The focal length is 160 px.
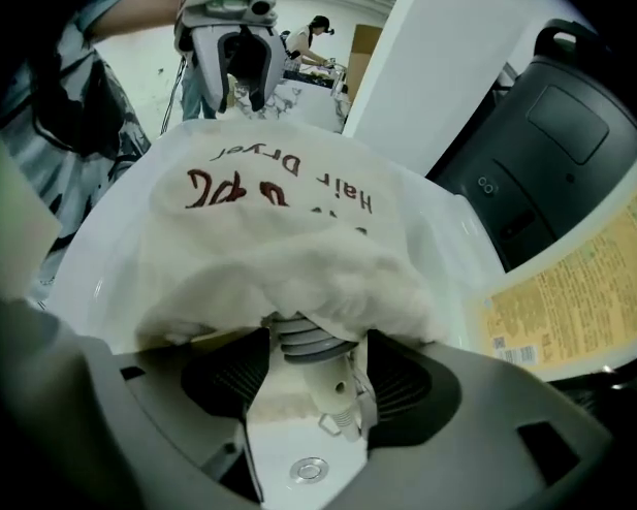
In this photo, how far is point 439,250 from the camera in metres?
0.156

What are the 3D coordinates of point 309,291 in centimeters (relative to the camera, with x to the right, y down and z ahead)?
(-0.5, 1.9, 7.9)

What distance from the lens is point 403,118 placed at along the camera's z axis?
0.839 feet

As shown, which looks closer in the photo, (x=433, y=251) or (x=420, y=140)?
(x=433, y=251)

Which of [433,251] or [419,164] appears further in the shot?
[419,164]

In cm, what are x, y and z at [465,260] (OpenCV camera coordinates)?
(18.2, 0.7, 15.0)

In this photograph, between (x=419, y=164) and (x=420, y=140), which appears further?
(x=419, y=164)

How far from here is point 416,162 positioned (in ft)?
1.131

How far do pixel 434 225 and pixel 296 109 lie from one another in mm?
728

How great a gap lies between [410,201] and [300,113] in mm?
688

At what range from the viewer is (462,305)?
0.398ft

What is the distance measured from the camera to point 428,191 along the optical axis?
7.63 inches

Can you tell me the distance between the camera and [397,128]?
0.915 feet

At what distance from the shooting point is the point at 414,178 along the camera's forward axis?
196mm

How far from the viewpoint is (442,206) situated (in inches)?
7.37

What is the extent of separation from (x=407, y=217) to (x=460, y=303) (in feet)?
0.369

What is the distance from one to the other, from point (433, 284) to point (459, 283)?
0.037 m

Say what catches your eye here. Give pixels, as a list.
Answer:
- hair dryer [299, 341]
